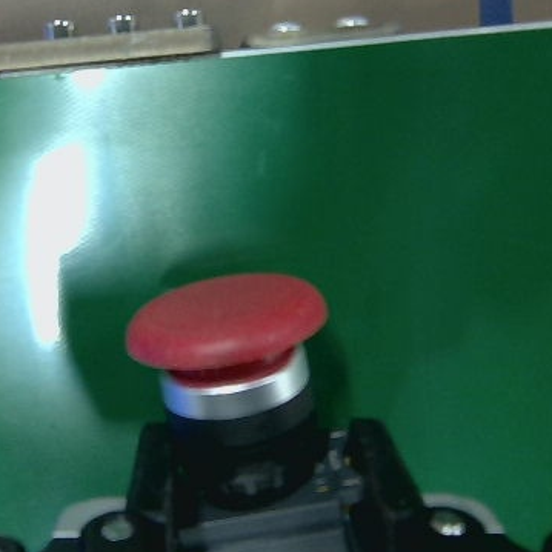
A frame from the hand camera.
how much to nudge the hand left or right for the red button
left by 0.7 centimeters

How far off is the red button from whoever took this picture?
13.7 centimeters

